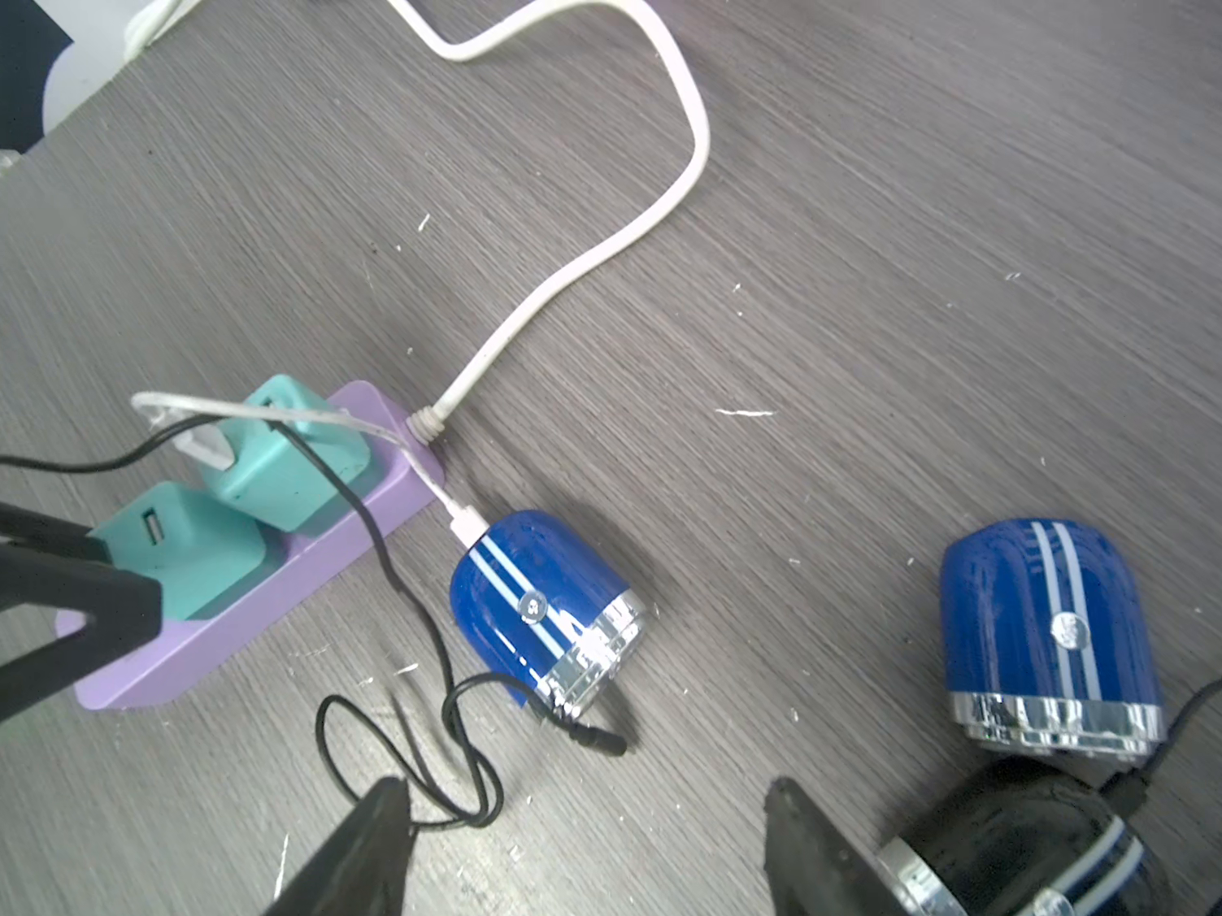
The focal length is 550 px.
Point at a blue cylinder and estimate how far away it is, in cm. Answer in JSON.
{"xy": [1052, 679], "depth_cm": 16.5}
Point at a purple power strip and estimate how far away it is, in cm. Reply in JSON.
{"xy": [163, 668], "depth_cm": 21.4}
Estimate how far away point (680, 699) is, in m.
0.208
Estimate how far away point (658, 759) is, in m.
0.204
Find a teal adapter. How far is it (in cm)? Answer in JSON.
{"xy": [180, 540], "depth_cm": 17.2}
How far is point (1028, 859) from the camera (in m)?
0.155
